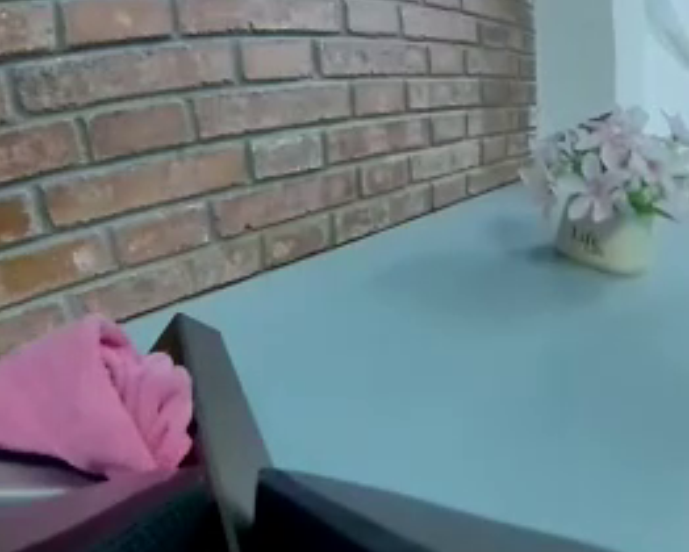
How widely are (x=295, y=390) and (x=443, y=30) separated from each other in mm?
642

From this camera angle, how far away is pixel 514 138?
88.0cm

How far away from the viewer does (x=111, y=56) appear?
1.014 feet

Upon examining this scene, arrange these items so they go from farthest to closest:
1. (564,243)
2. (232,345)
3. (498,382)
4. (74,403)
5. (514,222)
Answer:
(514,222) > (564,243) > (232,345) > (498,382) > (74,403)

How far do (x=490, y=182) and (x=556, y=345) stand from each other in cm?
57.3

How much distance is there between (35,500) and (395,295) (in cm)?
38.4

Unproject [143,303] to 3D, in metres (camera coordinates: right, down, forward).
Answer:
(-0.222, 0.032, 0.402)

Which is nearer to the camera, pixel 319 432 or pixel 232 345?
pixel 319 432

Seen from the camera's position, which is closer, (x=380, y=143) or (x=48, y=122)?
(x=48, y=122)

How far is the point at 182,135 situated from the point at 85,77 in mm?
118

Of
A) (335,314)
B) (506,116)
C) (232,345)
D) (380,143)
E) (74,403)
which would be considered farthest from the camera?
(506,116)

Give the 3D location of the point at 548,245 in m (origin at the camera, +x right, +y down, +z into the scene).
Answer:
(0.286, -0.041, 0.551)

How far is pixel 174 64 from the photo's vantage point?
1.168ft

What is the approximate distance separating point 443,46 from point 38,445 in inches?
29.77

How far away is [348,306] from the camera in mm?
424

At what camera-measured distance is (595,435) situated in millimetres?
256

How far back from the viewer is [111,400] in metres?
0.107

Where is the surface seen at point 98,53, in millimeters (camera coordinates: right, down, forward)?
(-226, -219, 300)

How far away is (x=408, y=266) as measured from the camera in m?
0.510

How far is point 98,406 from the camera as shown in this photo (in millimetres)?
105

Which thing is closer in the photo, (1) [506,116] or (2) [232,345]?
(2) [232,345]

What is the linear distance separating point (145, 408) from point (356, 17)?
56.3 cm

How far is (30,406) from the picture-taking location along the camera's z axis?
0.102m
